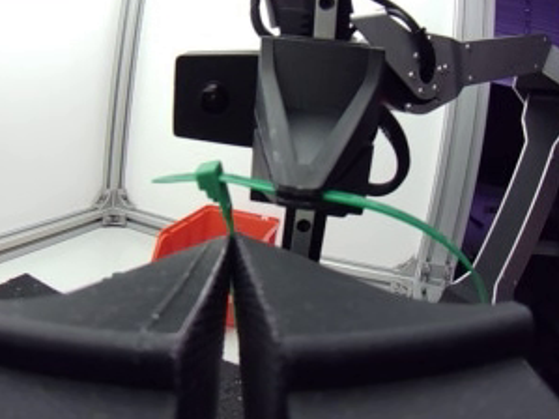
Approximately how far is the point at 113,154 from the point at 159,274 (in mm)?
933

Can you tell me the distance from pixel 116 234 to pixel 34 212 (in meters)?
0.194

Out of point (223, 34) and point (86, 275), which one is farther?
point (223, 34)

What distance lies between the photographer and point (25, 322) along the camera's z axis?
0.132 feet

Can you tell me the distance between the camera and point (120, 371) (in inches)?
1.55

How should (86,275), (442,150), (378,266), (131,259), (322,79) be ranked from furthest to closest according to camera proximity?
(378,266) > (131,259) > (442,150) > (86,275) > (322,79)

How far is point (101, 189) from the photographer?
94.5 cm

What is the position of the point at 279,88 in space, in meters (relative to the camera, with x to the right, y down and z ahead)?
(0.000, -0.044, 0.152)

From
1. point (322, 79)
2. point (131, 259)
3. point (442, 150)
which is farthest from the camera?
point (131, 259)

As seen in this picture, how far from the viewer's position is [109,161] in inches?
36.50

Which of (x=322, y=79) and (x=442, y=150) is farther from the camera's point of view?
(x=442, y=150)

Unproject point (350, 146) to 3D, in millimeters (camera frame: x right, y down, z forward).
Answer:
(21, -18, 120)

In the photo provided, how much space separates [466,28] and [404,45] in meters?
0.537

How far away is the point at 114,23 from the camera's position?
0.834 m

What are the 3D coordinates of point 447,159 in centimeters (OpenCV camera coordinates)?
(30.6, -7.9, 72.4)

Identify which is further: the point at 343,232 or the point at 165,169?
the point at 165,169

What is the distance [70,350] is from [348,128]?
0.330 ft

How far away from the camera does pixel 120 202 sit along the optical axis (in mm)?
946

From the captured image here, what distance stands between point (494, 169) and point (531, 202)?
54.50 inches

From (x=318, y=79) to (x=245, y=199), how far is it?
745 mm

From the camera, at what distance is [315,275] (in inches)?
2.85

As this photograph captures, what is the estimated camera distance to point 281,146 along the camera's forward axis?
0.373ft

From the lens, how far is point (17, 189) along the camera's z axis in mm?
693
